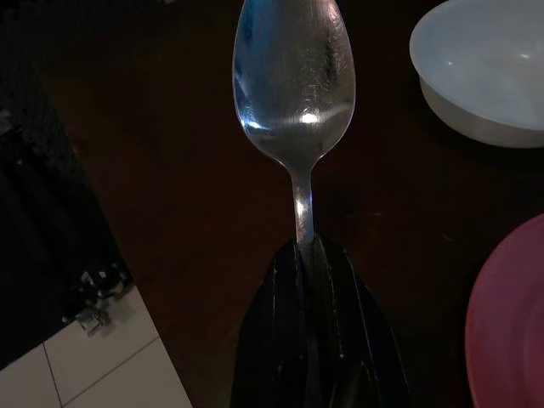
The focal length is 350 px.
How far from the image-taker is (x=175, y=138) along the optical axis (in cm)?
30.8

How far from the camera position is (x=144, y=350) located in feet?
2.636

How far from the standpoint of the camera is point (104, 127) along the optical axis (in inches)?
12.94

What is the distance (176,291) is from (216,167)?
10.4 centimetres

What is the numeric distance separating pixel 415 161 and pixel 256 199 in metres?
0.124

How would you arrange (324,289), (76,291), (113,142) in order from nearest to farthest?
(324,289), (113,142), (76,291)

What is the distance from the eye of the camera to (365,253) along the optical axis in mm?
233

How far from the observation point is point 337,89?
0.409 feet

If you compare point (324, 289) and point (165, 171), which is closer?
point (324, 289)

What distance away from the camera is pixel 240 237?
0.816 ft

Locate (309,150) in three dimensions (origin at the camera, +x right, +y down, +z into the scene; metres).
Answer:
(0.012, -0.019, 0.123)

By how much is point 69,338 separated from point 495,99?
0.970 metres

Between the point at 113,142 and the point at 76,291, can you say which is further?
the point at 76,291

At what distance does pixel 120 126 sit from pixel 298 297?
0.305 meters

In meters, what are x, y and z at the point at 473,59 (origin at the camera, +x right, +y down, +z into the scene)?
(0.169, -0.121, 0.293)

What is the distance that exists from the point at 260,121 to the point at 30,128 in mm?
1012

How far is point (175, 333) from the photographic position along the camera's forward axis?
221mm

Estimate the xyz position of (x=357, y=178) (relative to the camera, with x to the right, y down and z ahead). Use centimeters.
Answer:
(6.2, -1.8, 26.3)

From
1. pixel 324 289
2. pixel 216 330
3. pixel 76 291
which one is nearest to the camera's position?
pixel 324 289

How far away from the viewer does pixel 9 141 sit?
3.306 feet

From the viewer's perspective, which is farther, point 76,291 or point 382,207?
point 76,291

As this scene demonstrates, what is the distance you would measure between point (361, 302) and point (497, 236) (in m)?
0.196

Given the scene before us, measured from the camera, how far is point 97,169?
0.302 metres
